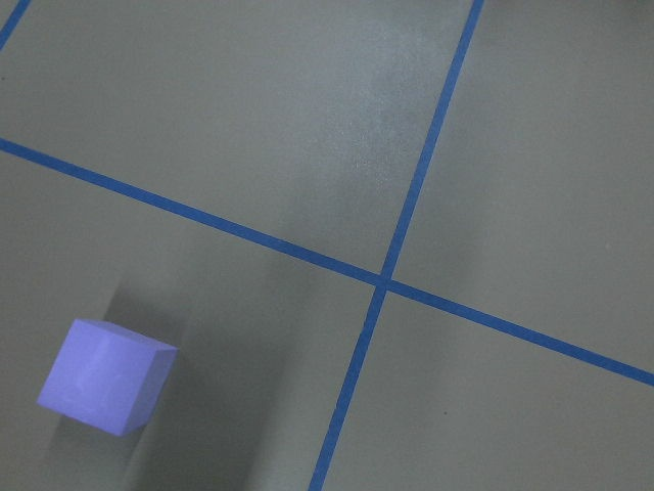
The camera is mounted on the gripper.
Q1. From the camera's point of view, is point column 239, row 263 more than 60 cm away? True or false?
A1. false

